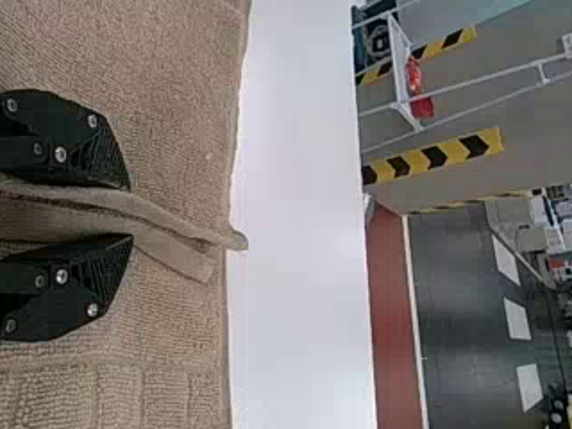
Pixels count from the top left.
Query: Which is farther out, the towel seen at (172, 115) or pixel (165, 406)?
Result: the towel seen at (172, 115)
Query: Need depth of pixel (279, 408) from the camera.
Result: ~0.9 feet
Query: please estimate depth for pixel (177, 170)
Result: ~0.8 feet
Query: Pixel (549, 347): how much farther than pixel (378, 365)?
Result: ~21.1 feet
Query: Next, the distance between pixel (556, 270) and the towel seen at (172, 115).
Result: ~48.9 feet
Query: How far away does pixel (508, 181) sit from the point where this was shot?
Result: ~7.5 feet
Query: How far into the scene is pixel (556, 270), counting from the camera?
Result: ~40.8 feet
